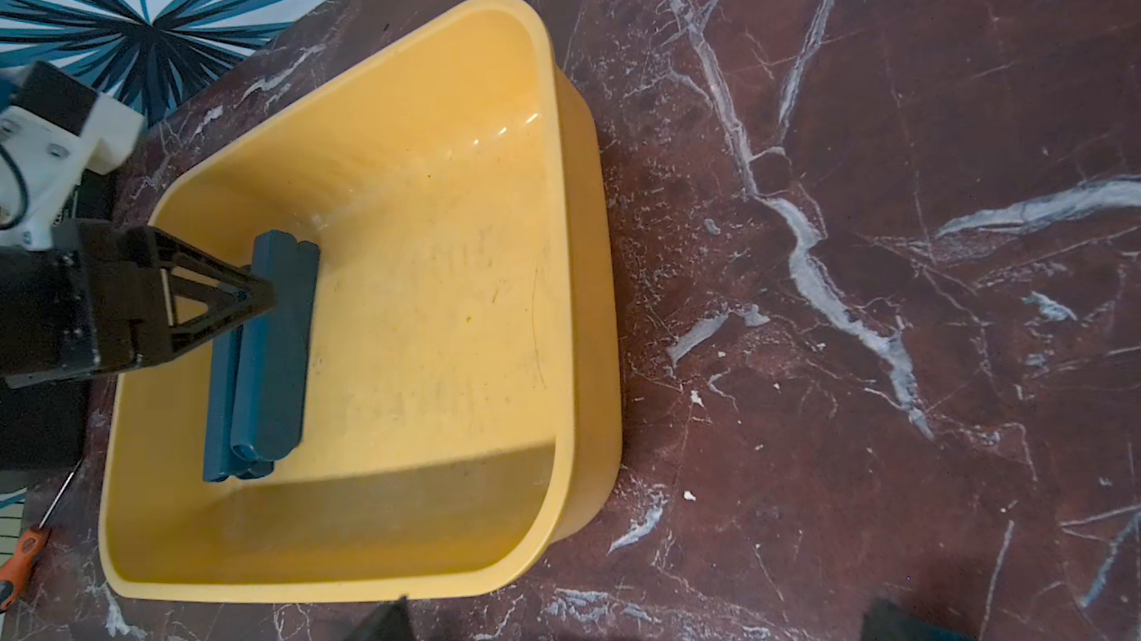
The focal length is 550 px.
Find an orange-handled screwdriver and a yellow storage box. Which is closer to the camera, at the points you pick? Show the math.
Orange-handled screwdriver: at (3, 588), depth ≈ 51.3 cm
Yellow storage box: at (428, 166), depth ≈ 35.9 cm
Depths: 35.9 < 51.3
Answer: yellow storage box
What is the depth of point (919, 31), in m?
0.237
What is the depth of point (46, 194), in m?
0.270
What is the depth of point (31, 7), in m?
0.491
